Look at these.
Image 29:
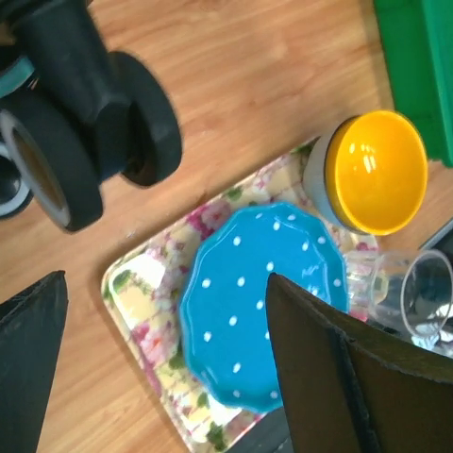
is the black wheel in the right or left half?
left
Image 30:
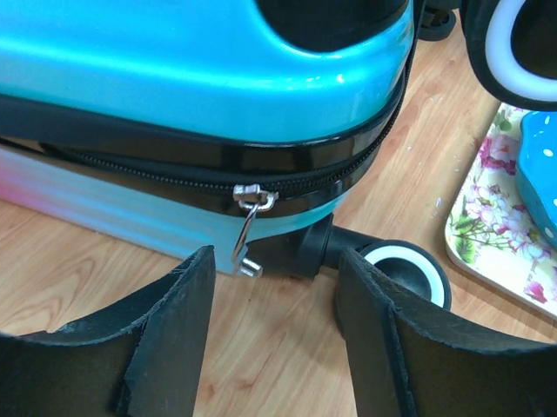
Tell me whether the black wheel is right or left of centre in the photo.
right
